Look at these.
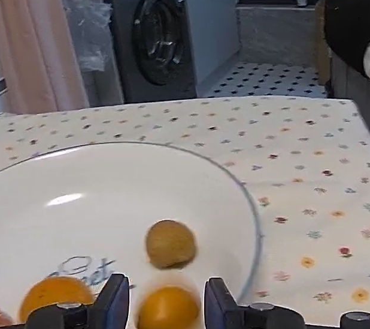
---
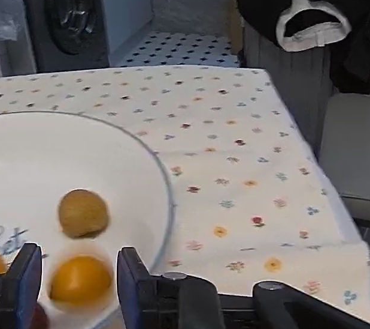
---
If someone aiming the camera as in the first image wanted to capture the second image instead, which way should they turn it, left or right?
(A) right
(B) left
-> (A) right
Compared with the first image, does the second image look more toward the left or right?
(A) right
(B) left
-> (A) right
